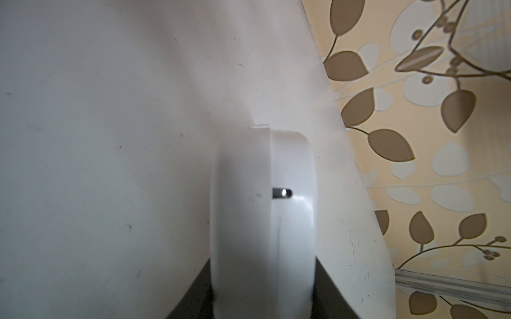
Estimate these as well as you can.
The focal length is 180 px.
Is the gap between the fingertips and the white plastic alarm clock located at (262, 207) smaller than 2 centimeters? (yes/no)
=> no
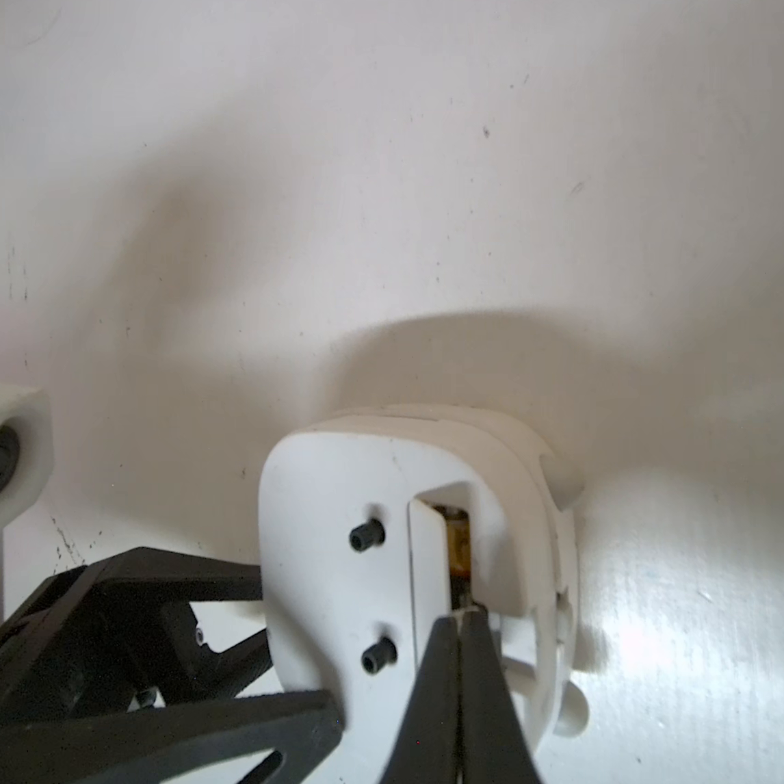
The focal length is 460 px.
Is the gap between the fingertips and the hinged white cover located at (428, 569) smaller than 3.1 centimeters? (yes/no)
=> yes
